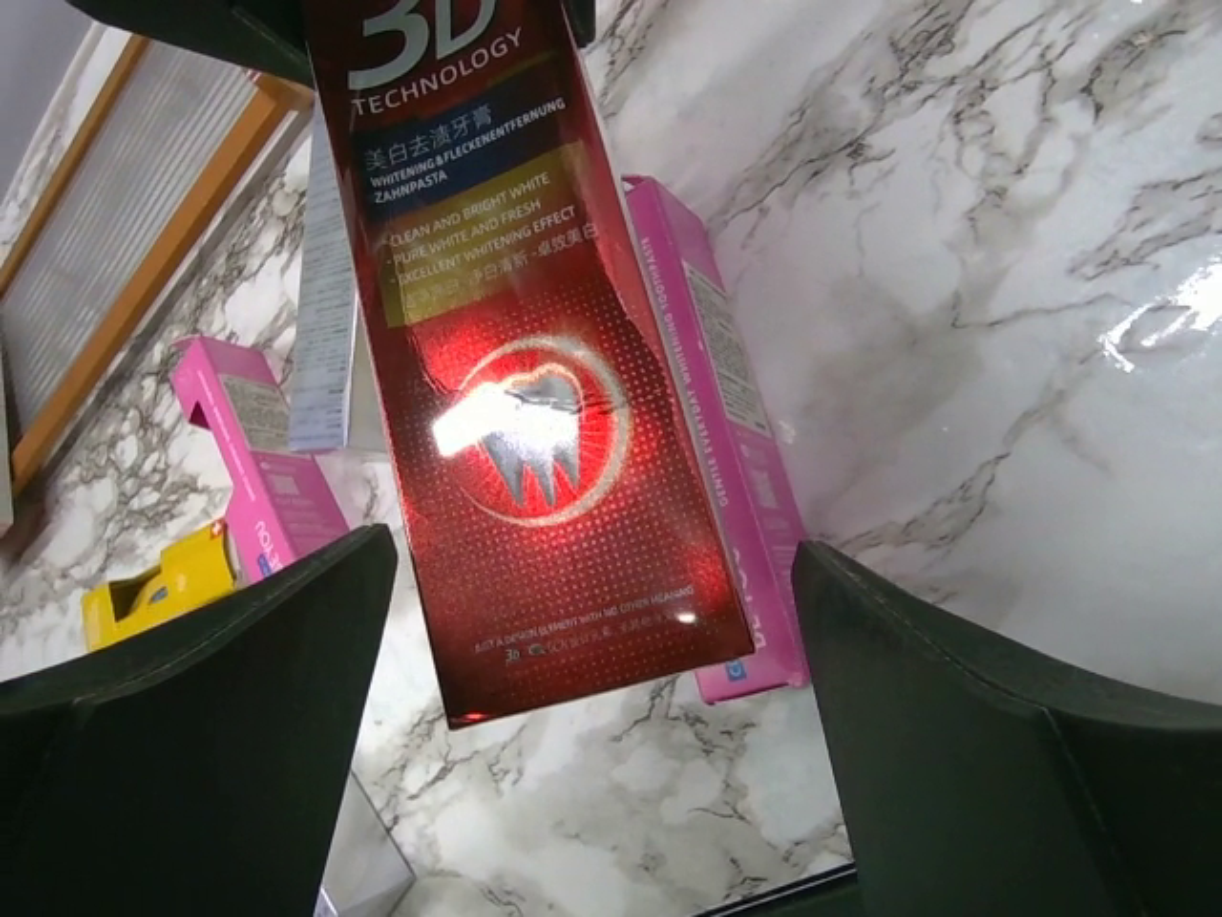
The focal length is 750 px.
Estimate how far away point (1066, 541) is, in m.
0.195
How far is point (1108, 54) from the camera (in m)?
0.200
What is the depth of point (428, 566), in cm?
13.5
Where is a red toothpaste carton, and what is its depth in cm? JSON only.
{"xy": [575, 577], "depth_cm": 13.0}
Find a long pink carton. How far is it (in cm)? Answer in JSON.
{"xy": [732, 430], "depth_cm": 21.2}
